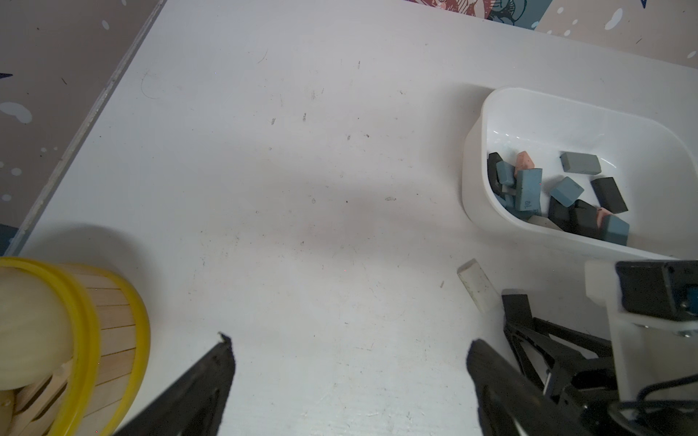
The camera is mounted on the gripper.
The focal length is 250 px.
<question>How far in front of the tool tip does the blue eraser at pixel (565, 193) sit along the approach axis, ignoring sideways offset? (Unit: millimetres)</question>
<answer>Around 208 millimetres</answer>
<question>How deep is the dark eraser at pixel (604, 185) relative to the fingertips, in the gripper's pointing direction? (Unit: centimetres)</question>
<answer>Around 23.3 centimetres</answer>
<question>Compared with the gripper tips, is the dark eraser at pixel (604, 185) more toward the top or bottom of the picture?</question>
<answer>Top</answer>
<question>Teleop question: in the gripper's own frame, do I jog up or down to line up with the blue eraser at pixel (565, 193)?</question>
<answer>Down</answer>
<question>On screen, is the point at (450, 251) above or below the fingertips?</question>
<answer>Above</answer>
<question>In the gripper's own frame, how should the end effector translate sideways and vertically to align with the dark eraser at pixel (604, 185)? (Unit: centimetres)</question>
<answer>33.2 centimetres to the right, 2.4 centimetres down</answer>
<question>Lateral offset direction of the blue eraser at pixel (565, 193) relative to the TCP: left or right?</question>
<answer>Right</answer>
